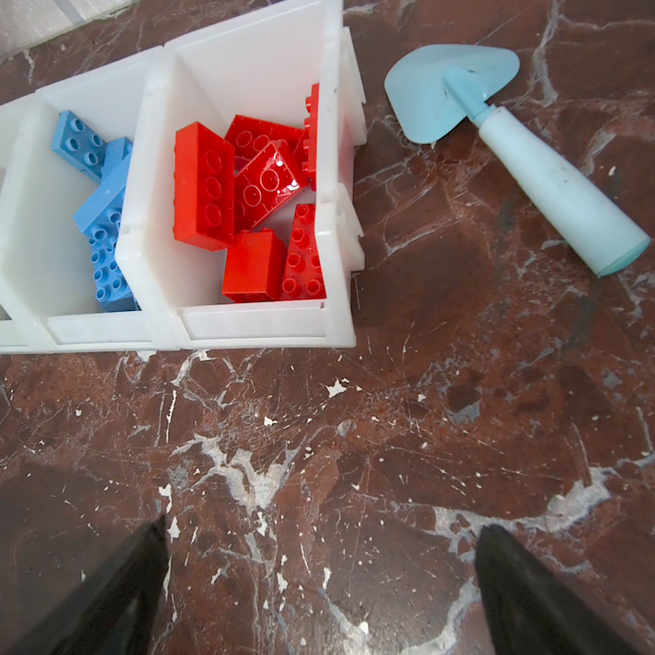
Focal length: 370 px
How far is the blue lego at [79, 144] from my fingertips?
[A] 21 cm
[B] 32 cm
B
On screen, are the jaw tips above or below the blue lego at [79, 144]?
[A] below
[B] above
A
